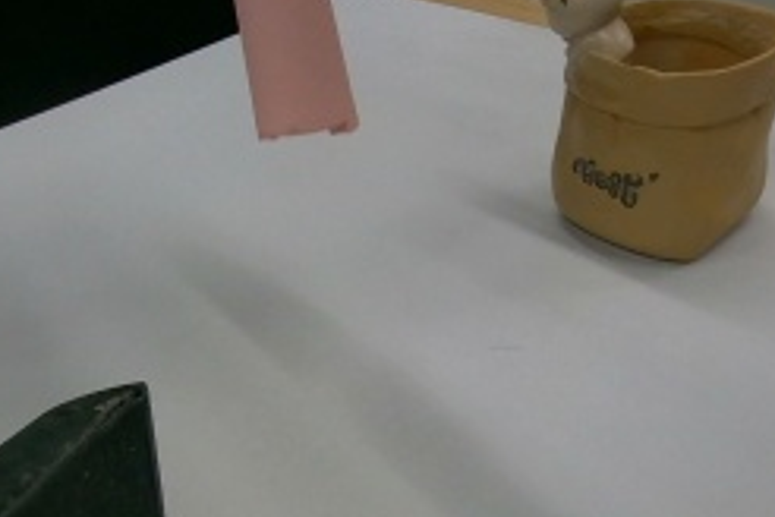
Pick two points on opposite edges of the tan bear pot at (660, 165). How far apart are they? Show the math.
Real size ≈ 7.4 cm
Edge pixels: (565, 102), (765, 143)
Size in pixels = sqrt((765 - 565)^2 + (143 - 102)^2) = 204 px
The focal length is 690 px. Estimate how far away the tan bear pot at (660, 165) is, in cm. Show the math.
Depth = focal length * real size / size in pixels = 690 * 7.4 / 204 = 25.0 cm
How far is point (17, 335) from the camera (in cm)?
30.7
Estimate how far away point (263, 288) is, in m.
0.304
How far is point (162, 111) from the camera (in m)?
0.477
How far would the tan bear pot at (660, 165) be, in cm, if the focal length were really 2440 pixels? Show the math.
Depth = focal length * real size / size in pixels = 2440 * 7.4 / 204 = 88.5 cm
